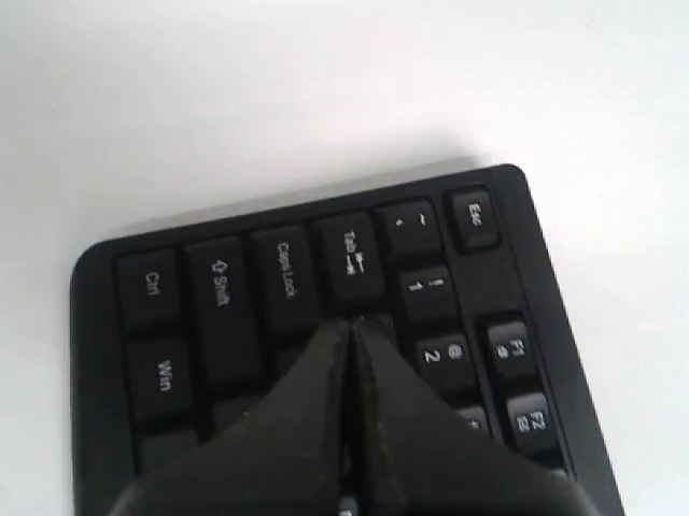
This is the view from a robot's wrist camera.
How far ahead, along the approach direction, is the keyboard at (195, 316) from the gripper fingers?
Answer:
roughly 3.1 centimeters
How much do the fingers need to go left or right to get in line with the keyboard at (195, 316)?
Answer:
4.3 centimeters to the left
